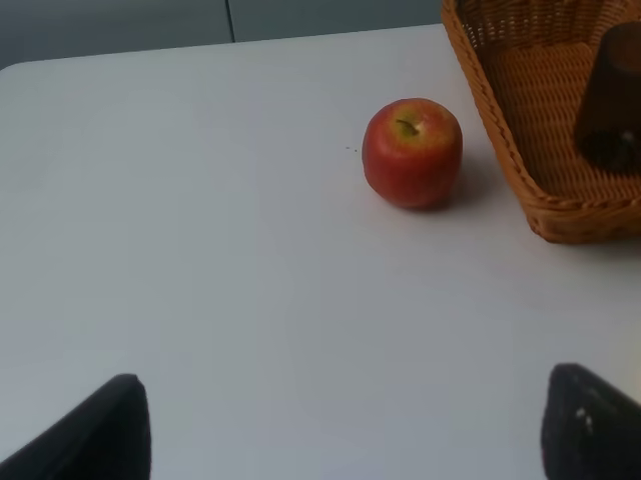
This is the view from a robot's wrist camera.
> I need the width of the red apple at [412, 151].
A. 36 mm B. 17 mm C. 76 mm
C
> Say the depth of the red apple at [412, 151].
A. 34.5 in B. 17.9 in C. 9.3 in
B
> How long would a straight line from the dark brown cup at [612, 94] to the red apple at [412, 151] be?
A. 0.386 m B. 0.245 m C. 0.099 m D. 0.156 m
D
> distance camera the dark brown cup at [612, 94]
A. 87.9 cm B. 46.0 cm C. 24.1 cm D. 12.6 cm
B
